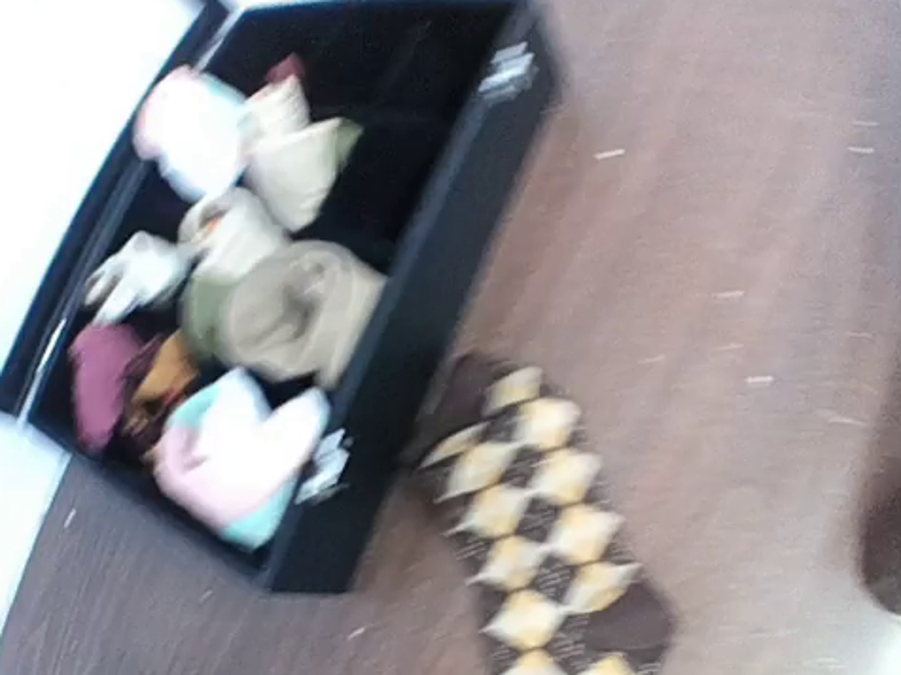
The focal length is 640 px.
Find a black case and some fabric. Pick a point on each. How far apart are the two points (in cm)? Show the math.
Black case: pixel (447, 78), depth ≈ 35.3 cm
Fabric: pixel (296, 318), depth ≈ 30.0 cm
Difference across the image ≈ 18.1 cm
Depth difference = 35.3 − 30.0 = 5.3 cm
Straight-line distance = √(difference across the image² + depth difference²) = √(18.1² + 5.3²) = 18.9 cm
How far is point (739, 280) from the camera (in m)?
0.294
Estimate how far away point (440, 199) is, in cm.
28.4
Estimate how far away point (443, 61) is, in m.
0.352
